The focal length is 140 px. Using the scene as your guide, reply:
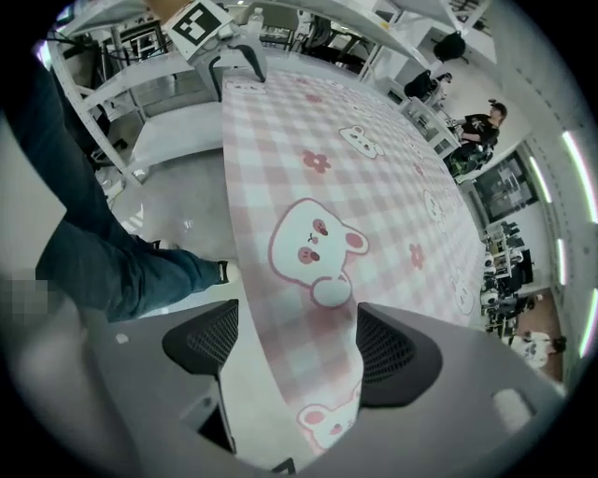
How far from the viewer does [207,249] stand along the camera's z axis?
67.3 cm

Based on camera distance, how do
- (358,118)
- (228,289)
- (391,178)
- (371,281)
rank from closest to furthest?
1. (371,281)
2. (391,178)
3. (358,118)
4. (228,289)

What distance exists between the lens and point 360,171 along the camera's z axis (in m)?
0.169

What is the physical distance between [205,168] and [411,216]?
114.9 centimetres

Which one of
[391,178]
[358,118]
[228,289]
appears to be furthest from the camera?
[228,289]

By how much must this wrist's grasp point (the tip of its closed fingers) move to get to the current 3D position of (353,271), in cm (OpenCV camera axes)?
(5.7, -2.0, 1.8)

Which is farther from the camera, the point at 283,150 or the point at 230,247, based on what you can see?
the point at 230,247

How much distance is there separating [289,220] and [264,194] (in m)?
0.030

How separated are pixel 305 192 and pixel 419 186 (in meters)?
0.253

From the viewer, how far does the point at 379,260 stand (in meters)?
0.136

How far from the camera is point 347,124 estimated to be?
7.12 inches

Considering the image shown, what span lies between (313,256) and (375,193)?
12.5 cm

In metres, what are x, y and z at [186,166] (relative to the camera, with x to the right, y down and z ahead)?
(-0.814, -0.496, 0.806)

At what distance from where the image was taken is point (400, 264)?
0.143 m

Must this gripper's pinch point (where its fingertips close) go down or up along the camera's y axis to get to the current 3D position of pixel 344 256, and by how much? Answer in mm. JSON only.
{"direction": "up", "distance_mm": 34}

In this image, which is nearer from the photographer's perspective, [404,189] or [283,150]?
[283,150]

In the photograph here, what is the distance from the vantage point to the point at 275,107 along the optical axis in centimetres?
15.1

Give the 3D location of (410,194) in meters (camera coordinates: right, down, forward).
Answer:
(0.189, -0.069, 0.201)

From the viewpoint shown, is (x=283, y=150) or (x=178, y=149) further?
(x=178, y=149)

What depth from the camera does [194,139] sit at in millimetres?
788

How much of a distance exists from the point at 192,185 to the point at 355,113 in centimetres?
97.3

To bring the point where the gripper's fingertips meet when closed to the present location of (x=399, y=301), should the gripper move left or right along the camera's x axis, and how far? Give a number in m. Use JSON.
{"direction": "right", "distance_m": 0.118}

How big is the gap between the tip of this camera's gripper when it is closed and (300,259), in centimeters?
3.6

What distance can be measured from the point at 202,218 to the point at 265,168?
0.799 metres

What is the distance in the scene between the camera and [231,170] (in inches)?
4.50

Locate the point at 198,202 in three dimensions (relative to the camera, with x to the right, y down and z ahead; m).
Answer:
(-0.613, -0.203, 0.748)

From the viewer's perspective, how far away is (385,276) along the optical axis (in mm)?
132
